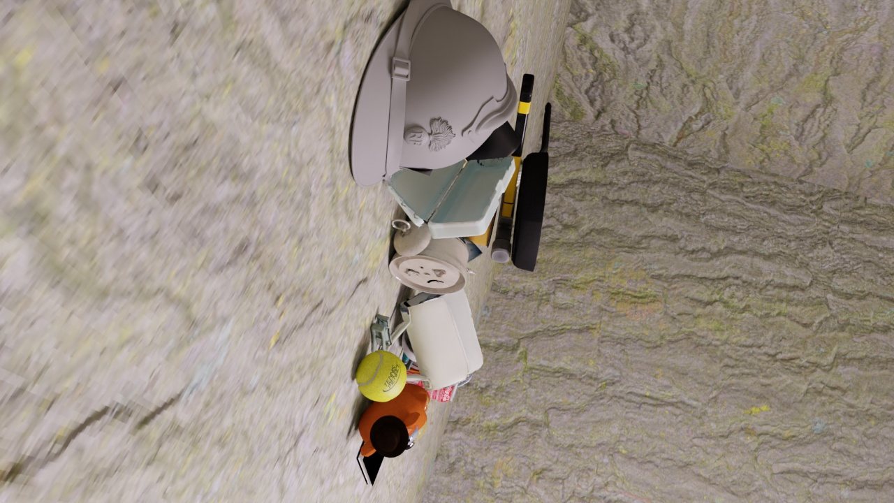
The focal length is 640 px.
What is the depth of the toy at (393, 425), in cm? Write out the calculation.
Edge pixels: (407, 383), (406, 450)
Actual span parallel to the image plane: about 10.0 cm
Span in the image = sqrt((407 - 406)^2 + (450 - 383)^2) = 67 px
Depth = focal length * actual span / span in the image = 640 * 10.0 / 67 = 95.5 cm
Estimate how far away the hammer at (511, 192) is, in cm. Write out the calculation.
Edge pixels: (525, 74), (500, 263)
Actual span parallel to the image plane: about 31.5 cm
Span in the image = sqrt((525 - 500)^2 + (263 - 74)^2) = 191 px
Depth = focal length * actual span / span in the image = 640 * 31.5 / 191 = 105.5 cm
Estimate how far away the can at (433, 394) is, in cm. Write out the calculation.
Edge pixels: (406, 372), (453, 396)
Actual span parallel to the image plane: about 10.0 cm
Span in the image = sqrt((453 - 406)^2 + (396 - 372)^2) = 53 px
Depth = focal length * actual span / span in the image = 640 * 10.0 / 53 = 120.8 cm
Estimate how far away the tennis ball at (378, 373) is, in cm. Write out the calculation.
Edge pixels: (355, 376), (407, 376)
Actual span parallel to the image plane: about 6.8 cm
Span in the image = 407 - 355 = 52 px
Depth = focal length * actual span / span in the image = 640 * 6.8 / 52 = 83.7 cm
